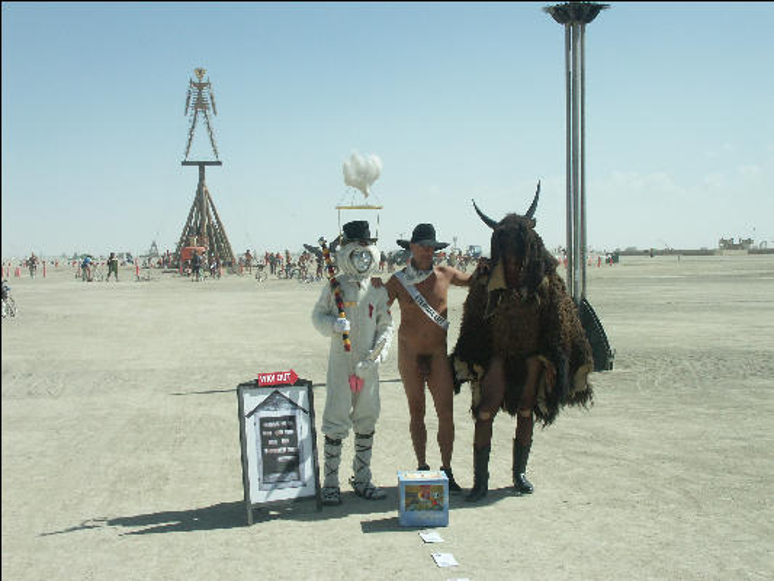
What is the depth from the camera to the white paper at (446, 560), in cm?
537.2
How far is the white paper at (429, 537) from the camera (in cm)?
581.0
